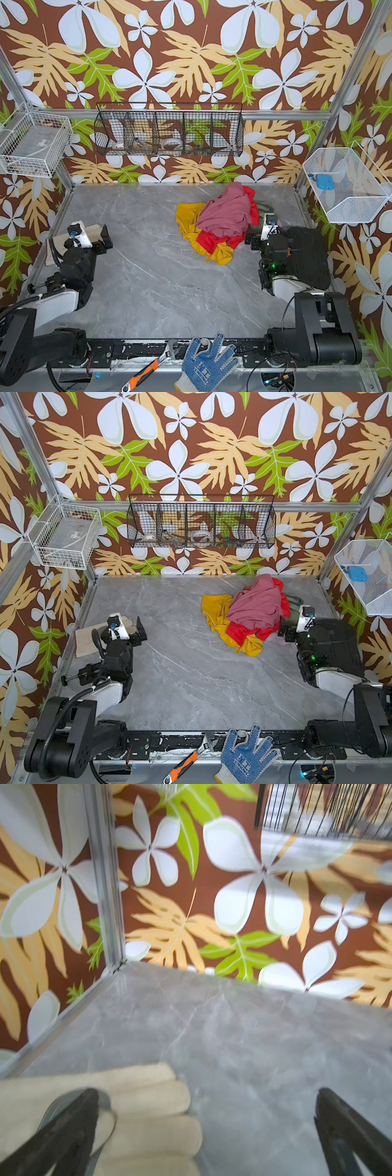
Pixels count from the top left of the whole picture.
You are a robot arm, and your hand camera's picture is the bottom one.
**How far does the hand need to go straight ahead to be even with the cream glove at x=132, y=1090? Tell me briefly.**
The cream glove at x=132, y=1090 is 11.5 cm ahead.

**Compared with the jaws, is the cream glove at x=132, y=1090 on the left or the right? Tell me briefly.**
Left, I think.

